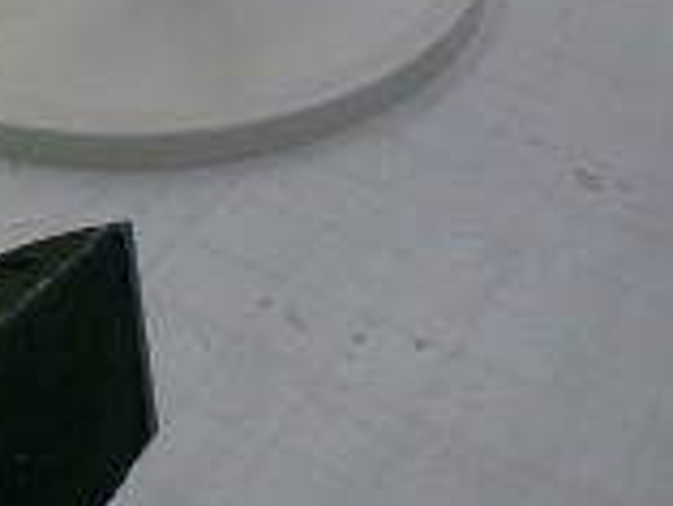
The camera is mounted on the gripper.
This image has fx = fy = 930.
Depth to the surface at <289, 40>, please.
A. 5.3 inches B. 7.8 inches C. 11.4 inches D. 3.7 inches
C. 11.4 inches
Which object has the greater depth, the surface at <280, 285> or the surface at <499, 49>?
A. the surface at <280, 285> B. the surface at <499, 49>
B. the surface at <499, 49>
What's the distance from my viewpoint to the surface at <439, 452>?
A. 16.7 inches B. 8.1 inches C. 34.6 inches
B. 8.1 inches
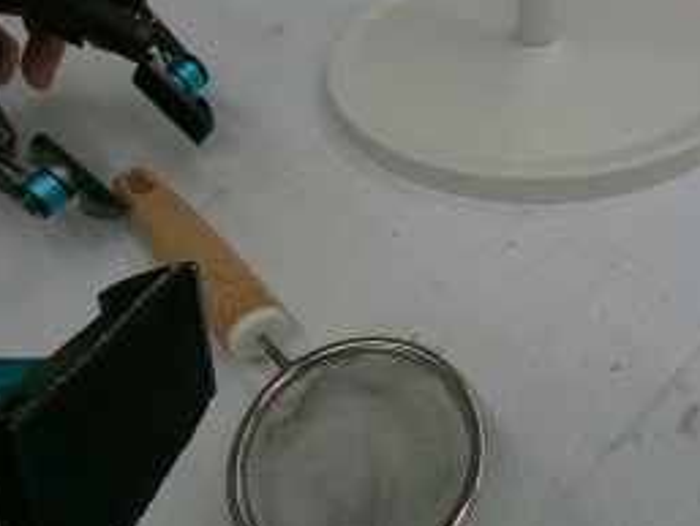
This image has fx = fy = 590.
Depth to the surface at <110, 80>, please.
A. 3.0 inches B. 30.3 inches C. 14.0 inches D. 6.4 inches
C. 14.0 inches
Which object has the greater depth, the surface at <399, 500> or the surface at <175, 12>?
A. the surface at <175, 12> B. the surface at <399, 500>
A. the surface at <175, 12>
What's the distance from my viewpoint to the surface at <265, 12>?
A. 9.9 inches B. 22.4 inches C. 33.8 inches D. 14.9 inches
D. 14.9 inches
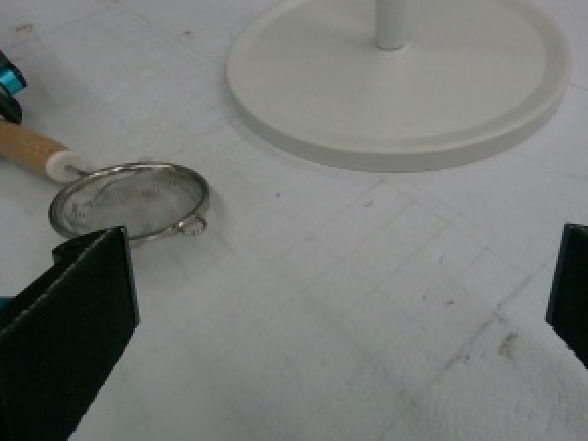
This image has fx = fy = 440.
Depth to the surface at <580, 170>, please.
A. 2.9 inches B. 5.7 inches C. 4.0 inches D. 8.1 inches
D. 8.1 inches
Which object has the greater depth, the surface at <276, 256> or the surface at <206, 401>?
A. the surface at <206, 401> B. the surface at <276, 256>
B. the surface at <276, 256>
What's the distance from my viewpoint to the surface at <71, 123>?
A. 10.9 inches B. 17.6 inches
A. 10.9 inches
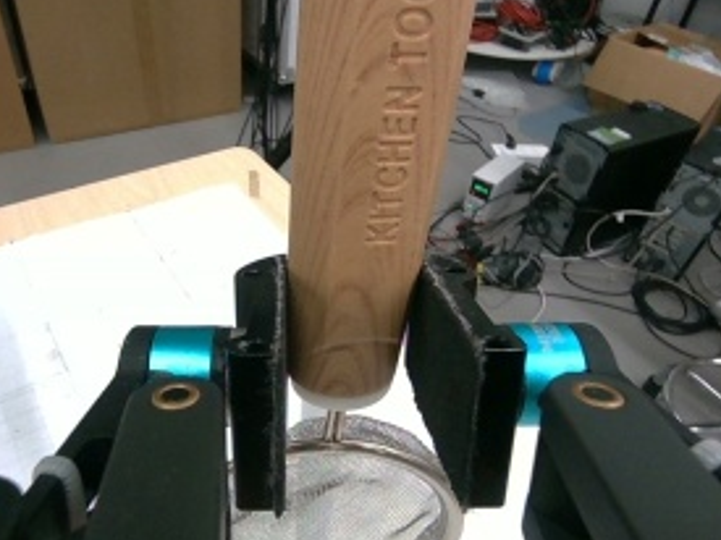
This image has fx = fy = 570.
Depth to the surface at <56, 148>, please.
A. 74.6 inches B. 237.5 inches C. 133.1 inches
A. 74.6 inches
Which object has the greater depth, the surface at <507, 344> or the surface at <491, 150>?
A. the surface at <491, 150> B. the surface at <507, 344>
A. the surface at <491, 150>
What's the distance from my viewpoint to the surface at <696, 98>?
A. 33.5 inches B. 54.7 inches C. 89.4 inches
C. 89.4 inches
